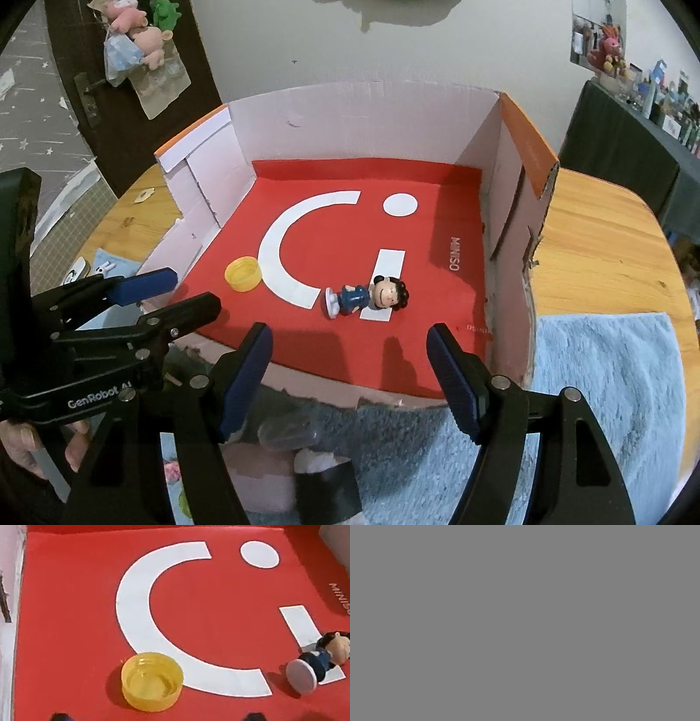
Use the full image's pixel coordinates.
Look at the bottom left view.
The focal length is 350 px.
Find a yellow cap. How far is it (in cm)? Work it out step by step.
Location: (150, 680)
Edge pixels: (152, 652), (152, 712)
Apparent size = 712 - 652 = 60 px
True size: about 3.1 cm
Distance from the camera = focal length * true size / apparent size = 350 * 3.1 / 60 = 18.1 cm
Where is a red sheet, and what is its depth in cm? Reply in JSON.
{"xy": [99, 589], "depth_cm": 22.1}
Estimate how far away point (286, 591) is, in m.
0.243
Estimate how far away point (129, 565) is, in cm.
23.9
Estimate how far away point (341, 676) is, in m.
0.194
